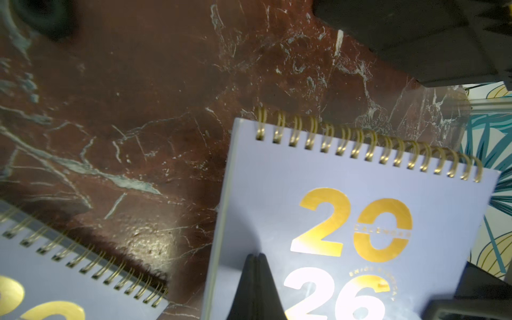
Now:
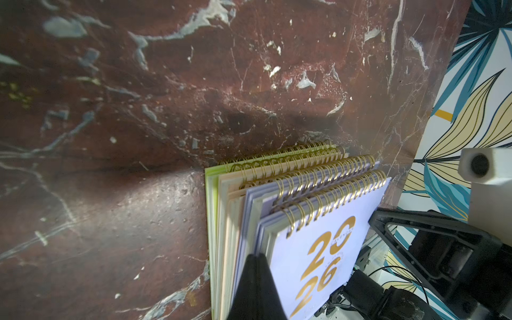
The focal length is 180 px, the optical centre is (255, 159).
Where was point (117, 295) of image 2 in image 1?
out of view
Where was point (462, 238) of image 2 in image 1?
out of view
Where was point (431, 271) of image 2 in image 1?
out of view
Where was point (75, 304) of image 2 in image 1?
out of view
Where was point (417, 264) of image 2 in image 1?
out of view
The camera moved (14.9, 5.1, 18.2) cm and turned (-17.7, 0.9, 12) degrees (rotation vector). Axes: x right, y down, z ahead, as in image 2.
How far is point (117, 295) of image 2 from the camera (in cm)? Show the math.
In image 1: out of view, so can't triangulate
Estimated depth ≈ 12.4 cm
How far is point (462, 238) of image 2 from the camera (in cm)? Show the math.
In image 1: out of view, so can't triangulate
Estimated depth ≈ 15.3 cm
